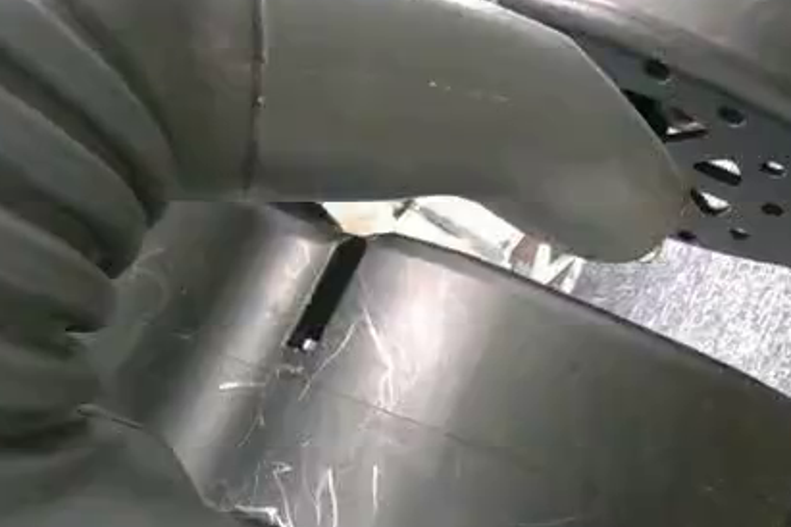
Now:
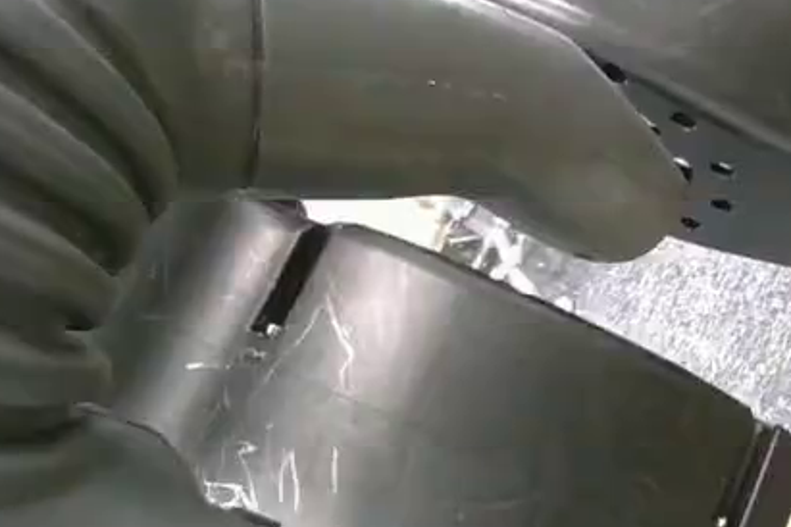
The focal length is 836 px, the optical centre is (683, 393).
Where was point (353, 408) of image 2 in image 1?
[393, 422]
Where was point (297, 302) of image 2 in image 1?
[334, 316]
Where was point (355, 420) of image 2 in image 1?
[396, 434]
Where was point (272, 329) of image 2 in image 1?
[308, 344]
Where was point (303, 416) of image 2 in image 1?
[341, 432]
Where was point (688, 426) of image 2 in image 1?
[751, 432]
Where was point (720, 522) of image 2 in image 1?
out of view
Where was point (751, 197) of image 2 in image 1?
out of view
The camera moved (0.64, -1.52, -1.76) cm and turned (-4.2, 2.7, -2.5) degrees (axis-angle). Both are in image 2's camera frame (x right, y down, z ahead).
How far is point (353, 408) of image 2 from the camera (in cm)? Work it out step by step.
Match in image 1: (393, 422)
Lens distortion: small
With the camera's turn undone = (393, 422) rotated by (4.2, -2.7, 2.5) degrees = (348, 347)
Shift in y = 347 − 408 = -61 px
Pixels from centre = 347 − 393 = -46 px
Depth = (focal length × move down − pixels from centre × move ahead) / shift = (836 × (-1.52) − (-46) × (-1.76)) / (-61) = (-1270.72 − 80.96) / (-61) = -1351.68 / (-61) = 22.2 cm
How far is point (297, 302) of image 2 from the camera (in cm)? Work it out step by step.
Match in image 1: (334, 316)
Lens distortion: small
With the camera's turn undone = (334, 316) rotated by (4.2, -2.7, 2.5) degrees = (288, 235)
Shift in y = 235 − 302 = -67 px
Pixels from centre = 235 − 393 = -158 px
Depth = (focal length × move down − pixels from centre × move ahead) / shift = (836 × (-1.52) − (-158) × (-1.76)) / (-67) = (-1270.72 − 278.08) / (-67) = -1548.8 / (-67) = 23.1 cm
